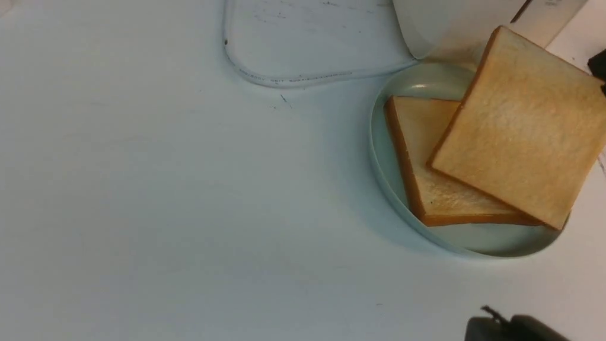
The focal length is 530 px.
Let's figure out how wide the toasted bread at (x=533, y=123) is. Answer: 11.4 cm
